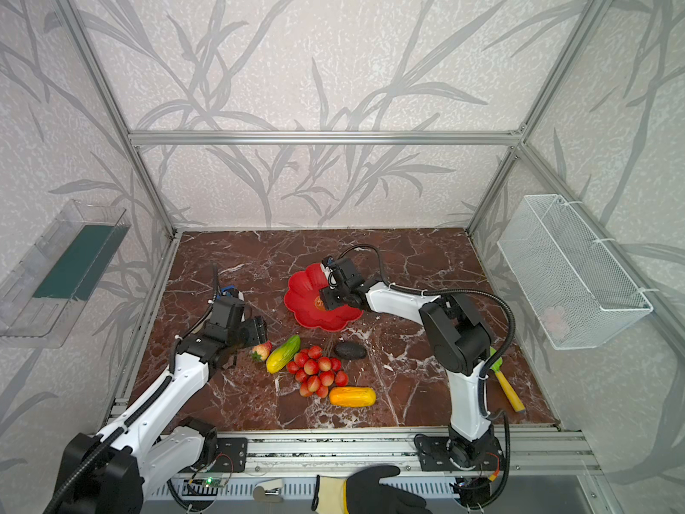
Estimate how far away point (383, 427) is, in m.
0.81
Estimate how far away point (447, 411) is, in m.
0.82
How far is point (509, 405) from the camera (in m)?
0.83
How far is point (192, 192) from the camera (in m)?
1.14
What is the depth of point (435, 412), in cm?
82.2
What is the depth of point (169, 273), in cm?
111.7
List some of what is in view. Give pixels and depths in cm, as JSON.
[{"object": "red fake grape bunch", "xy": [313, 374], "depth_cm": 83.1}, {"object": "dark fake avocado", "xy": [347, 351], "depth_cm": 87.4}]
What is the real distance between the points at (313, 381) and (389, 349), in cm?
26.3
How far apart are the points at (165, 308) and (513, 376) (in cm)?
106.0
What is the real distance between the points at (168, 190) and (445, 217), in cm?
105.3
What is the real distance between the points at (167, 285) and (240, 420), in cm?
52.5
